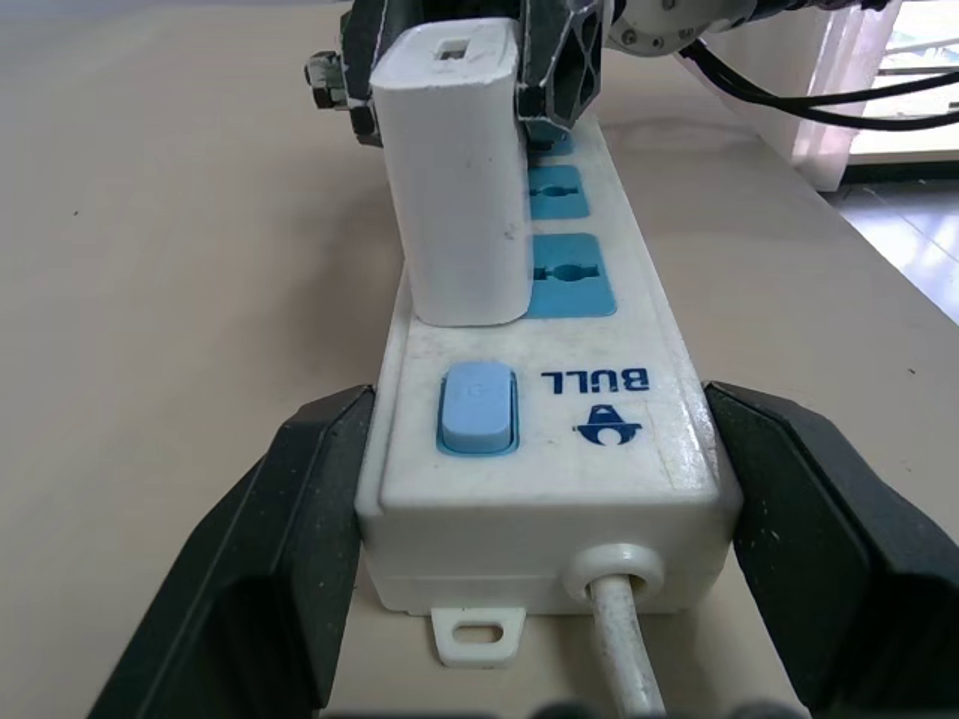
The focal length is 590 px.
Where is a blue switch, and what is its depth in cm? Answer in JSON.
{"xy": [475, 408], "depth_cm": 9.5}
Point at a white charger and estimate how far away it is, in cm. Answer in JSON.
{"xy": [457, 179], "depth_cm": 9.5}
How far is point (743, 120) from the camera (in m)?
0.286
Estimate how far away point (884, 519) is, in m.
0.063
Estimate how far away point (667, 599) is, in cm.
10.0
